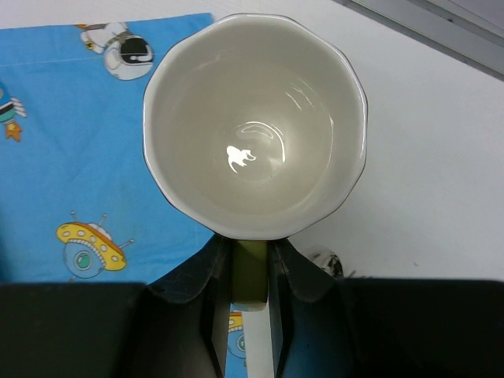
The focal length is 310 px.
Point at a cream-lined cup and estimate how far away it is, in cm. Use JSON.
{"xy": [256, 106], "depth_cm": 13.1}
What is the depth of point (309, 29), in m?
0.245
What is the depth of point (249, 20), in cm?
11.2
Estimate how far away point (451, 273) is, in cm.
24.8
